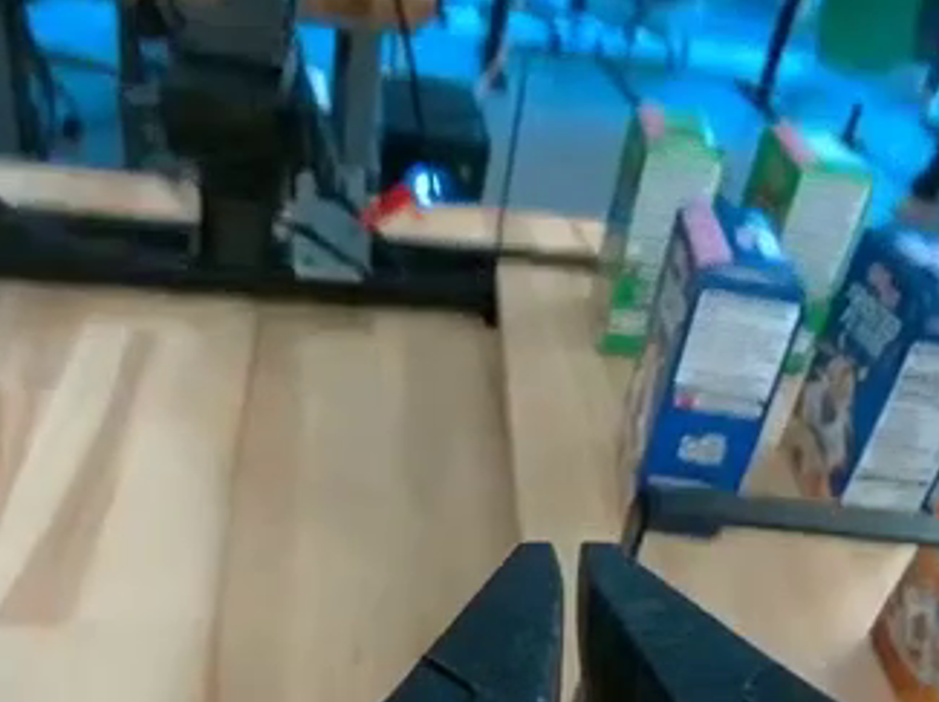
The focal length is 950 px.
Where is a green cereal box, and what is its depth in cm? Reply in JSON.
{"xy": [665, 163], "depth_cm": 47.0}
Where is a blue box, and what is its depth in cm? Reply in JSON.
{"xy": [729, 296], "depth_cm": 35.5}
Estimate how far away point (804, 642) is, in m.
0.37
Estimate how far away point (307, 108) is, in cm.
56.0
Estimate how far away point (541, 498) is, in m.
0.42
